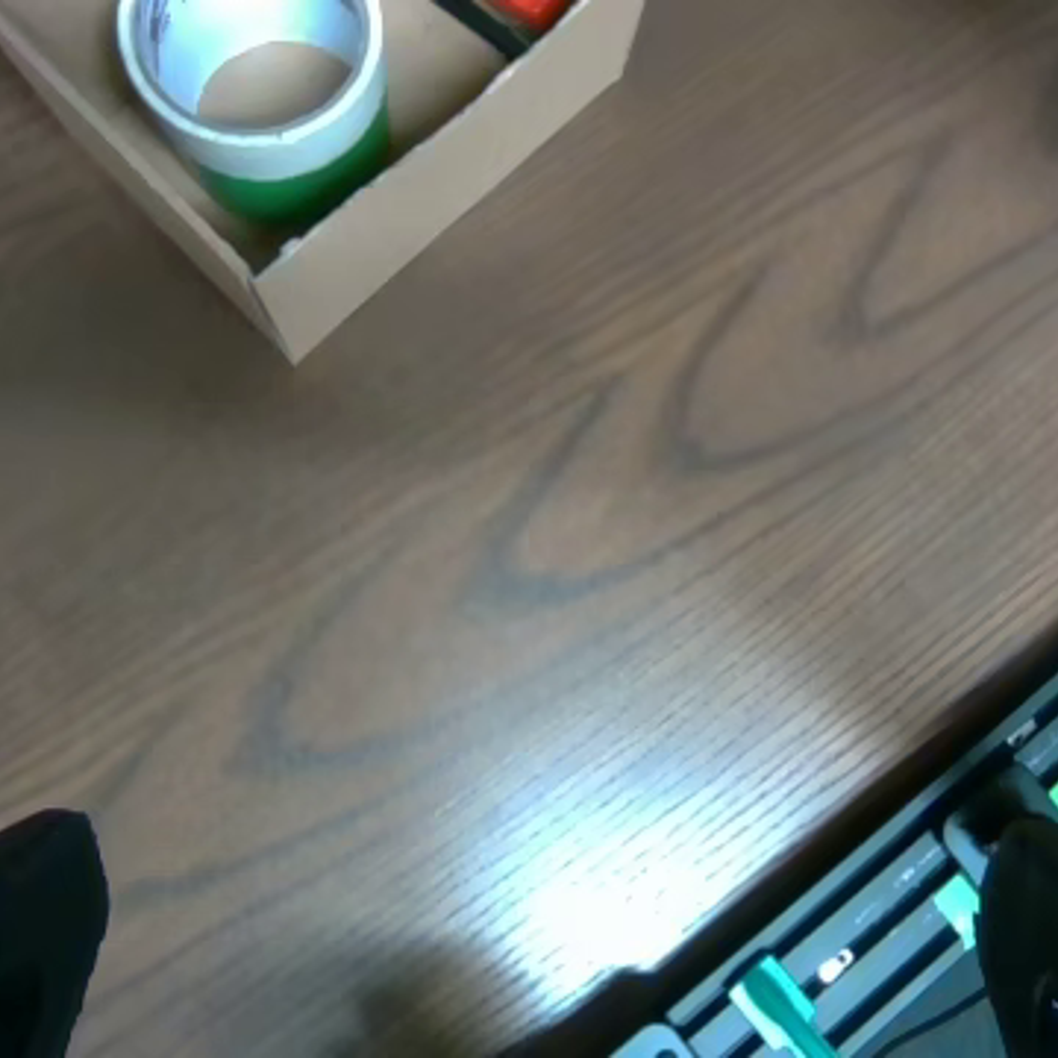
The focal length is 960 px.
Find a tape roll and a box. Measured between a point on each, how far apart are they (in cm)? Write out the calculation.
Tape roll: pixel (283, 171), depth ≈ 33.7 cm
Box: pixel (480, 107), depth ≈ 31.6 cm
Gap across the image ≈ 7.2 cm
Depth gap = 33.7 - 31.6 = 2.1 cm
Straight-line distance = √(gap across the image² + depth gap²) = √(7.2² + 2.1²) = 7.5 cm
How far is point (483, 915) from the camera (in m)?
0.374
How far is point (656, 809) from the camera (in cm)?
38.4
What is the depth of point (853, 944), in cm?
36.7
